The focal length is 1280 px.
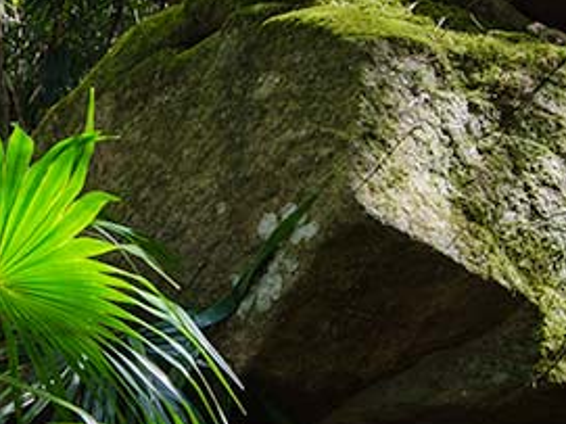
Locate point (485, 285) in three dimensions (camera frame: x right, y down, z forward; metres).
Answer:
(0.49, 0.17, 3.14)

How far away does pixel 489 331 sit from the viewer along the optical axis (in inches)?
126

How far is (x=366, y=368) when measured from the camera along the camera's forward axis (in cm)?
322

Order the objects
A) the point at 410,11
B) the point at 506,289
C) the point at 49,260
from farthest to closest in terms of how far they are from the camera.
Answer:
the point at 410,11
the point at 506,289
the point at 49,260

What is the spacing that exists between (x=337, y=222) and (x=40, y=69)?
6147 mm

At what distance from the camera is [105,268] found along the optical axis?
2177mm

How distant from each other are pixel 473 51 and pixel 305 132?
570mm

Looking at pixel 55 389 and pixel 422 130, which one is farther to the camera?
pixel 422 130

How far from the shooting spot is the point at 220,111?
359cm

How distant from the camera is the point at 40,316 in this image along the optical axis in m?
2.26

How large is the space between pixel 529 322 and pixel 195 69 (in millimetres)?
1262

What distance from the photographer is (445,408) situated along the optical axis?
3.17 m

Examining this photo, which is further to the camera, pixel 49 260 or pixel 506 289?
pixel 506 289

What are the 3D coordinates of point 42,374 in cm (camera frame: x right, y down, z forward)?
(-43, 29, 228)

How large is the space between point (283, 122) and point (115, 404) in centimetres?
94

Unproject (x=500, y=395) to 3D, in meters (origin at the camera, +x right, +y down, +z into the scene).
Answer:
(0.52, 0.44, 3.13)

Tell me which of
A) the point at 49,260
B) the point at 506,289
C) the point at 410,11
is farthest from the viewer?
the point at 410,11

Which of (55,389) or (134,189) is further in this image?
(134,189)

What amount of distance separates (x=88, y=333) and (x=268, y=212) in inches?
42.3

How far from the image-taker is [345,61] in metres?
3.32

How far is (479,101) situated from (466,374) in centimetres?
75

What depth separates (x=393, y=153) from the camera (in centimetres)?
319

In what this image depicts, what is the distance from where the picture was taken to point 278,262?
318 centimetres
